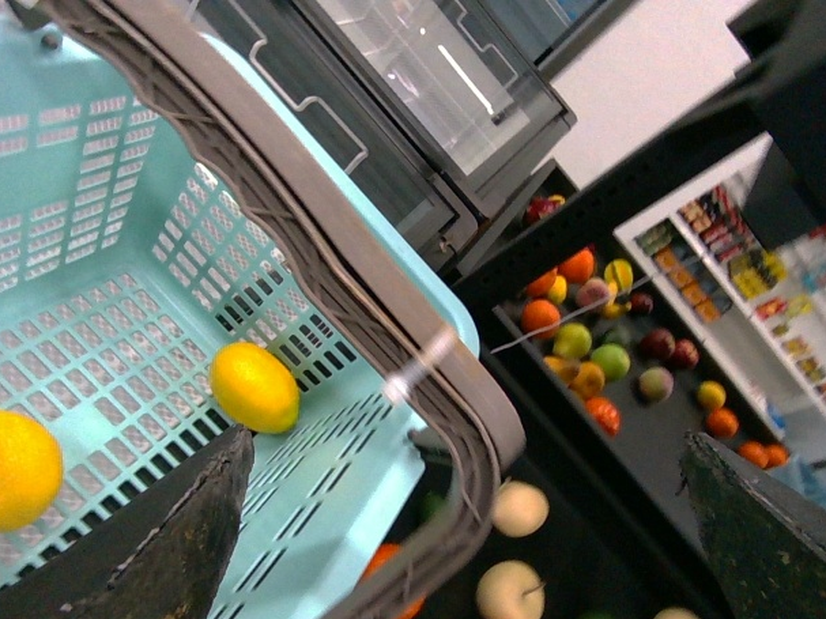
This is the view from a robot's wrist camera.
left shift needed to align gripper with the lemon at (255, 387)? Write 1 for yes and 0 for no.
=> 1
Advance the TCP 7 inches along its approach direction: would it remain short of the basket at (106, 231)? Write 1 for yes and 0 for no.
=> 1
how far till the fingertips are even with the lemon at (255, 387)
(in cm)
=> Around 25.9 centimeters forward.
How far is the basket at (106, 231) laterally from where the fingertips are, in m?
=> Maybe 0.245 meters left.
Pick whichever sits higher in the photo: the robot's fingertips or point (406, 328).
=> Point (406, 328) is higher in the photo.
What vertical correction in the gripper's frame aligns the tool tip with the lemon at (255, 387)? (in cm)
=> You'd move 17.3 centimeters down.
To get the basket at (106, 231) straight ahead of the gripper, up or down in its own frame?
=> It's down in the gripper's frame.
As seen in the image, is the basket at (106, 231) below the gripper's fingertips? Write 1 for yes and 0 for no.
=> 0.
